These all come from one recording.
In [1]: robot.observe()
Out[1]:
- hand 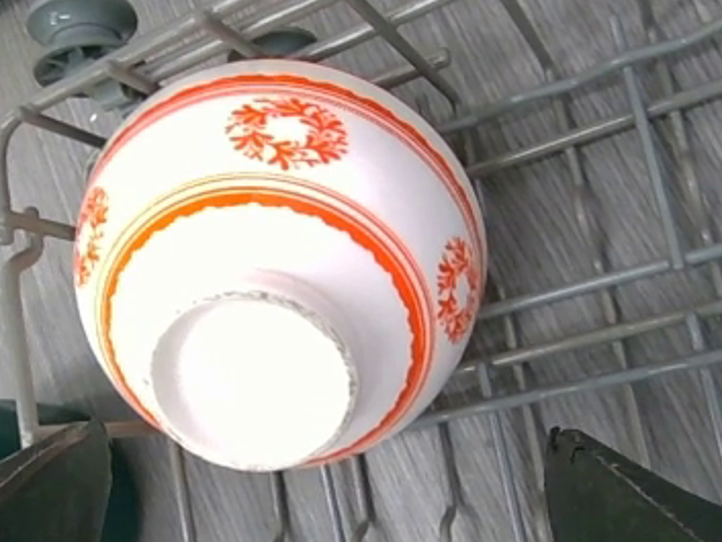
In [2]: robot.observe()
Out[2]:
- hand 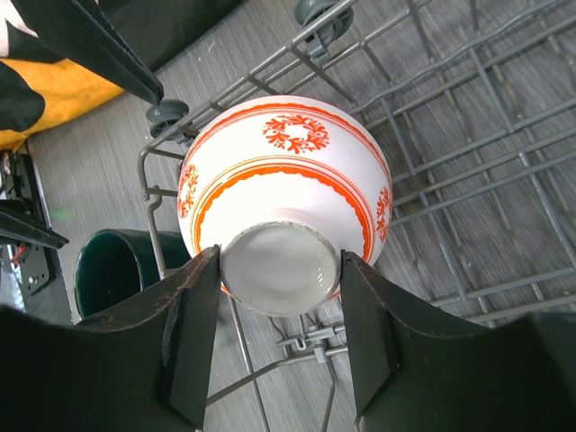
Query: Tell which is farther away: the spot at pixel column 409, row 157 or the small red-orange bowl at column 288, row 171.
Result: Probably the spot at pixel column 409, row 157.
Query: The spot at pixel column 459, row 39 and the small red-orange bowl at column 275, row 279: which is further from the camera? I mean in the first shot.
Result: I think the spot at pixel column 459, row 39.
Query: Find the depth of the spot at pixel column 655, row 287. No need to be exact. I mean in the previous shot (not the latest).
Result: The camera is 0.23 m from the spot at pixel column 655, row 287.
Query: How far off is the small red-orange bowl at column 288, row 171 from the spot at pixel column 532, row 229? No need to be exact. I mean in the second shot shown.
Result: It comes to 0.16 m.
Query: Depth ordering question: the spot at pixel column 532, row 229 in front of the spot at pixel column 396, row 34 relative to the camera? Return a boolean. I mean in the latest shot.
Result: true
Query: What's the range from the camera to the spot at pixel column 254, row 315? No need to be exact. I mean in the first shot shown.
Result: The depth is 0.17 m.
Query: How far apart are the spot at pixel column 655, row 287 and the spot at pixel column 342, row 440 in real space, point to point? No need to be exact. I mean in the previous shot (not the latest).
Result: About 0.10 m, straight-line.
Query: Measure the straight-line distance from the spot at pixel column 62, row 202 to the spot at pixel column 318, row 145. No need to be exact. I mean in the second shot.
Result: About 0.45 m.
